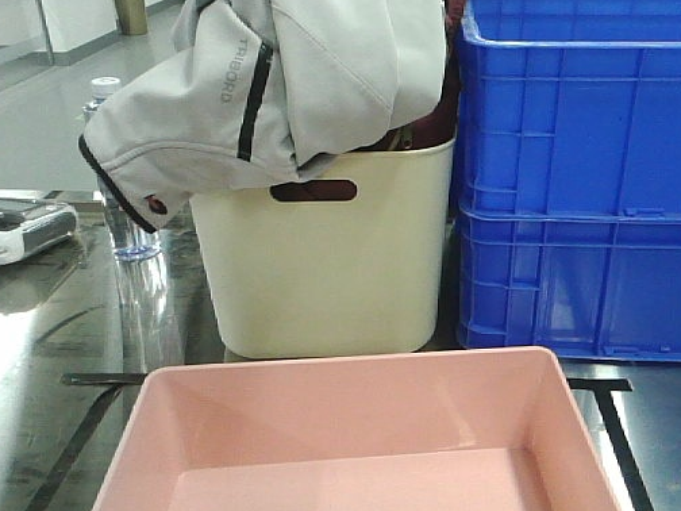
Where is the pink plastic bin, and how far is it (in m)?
(491, 448), 0.574 m
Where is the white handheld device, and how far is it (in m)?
(16, 229), 0.829 m
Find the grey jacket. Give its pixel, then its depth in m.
(299, 41), 0.459 m
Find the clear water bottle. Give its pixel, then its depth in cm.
(134, 241), 86.5 cm
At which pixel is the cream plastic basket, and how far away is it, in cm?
(346, 257), 62.7 cm
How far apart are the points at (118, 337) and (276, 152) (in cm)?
38.7
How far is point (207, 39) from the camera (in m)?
0.479
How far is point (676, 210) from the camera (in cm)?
61.3
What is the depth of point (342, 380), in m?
0.536
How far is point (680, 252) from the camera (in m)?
0.638
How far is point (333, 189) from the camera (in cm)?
60.2
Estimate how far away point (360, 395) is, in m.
0.543
